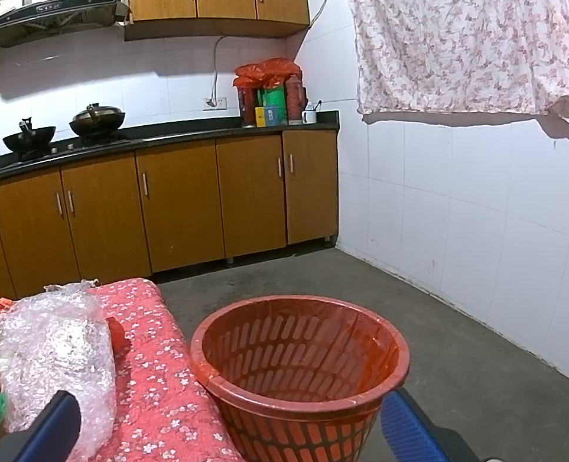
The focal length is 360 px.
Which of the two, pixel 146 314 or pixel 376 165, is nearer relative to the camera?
pixel 146 314

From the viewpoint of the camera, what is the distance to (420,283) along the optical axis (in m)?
1.70

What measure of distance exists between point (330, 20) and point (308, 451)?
2215mm

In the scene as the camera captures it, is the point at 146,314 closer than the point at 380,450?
Yes

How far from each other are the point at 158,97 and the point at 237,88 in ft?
1.74

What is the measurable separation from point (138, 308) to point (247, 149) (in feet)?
4.83

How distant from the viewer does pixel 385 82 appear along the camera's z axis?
1649 millimetres

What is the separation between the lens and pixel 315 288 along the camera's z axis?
1.77 meters

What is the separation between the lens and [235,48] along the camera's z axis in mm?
2290

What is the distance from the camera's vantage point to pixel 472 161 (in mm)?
1329

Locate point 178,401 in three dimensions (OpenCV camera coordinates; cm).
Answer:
(-10.8, 17.6, 33.8)

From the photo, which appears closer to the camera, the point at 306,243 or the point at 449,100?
the point at 449,100

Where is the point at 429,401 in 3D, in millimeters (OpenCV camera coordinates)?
(466, 498, 974)

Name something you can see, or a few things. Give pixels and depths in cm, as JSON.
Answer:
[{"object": "orange slatted basket", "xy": [300, 380], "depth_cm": 58.4}]

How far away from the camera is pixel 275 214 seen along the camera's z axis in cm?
206.5

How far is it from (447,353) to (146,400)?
1185mm

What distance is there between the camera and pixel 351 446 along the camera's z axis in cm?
38.8

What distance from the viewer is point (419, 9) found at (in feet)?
4.32
